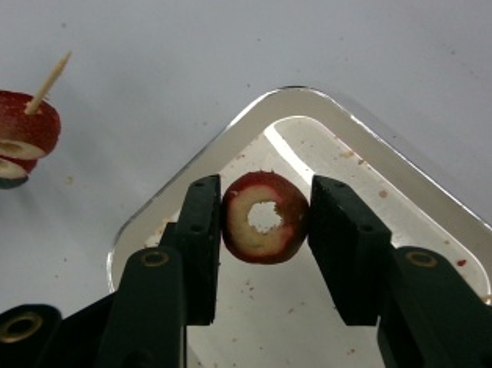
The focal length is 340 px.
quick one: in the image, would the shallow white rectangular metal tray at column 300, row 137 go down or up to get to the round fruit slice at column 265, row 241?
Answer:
down
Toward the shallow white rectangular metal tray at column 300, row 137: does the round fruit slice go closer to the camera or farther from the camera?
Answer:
farther
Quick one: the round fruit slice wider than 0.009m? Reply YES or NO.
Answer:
YES
